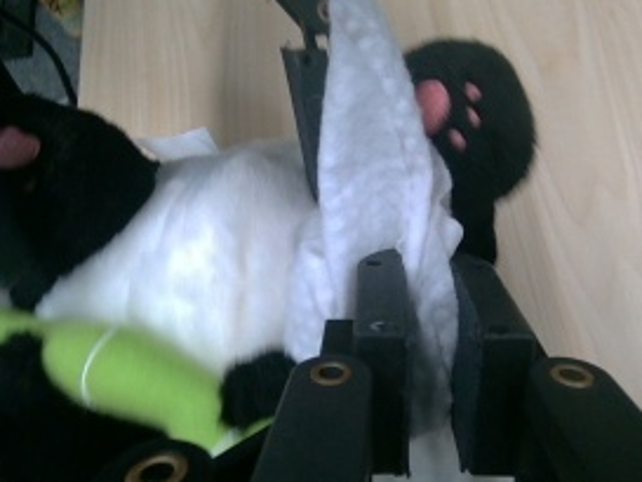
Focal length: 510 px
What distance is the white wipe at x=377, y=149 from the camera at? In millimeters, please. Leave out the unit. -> 84
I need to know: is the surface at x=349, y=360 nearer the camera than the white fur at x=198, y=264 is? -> yep
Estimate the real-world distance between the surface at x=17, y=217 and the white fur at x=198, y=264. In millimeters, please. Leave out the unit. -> 47
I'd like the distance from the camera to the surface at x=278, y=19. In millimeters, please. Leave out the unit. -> 279
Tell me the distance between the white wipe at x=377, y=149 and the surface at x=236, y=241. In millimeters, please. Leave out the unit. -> 53
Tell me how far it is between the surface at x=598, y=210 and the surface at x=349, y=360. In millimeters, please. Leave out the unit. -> 197
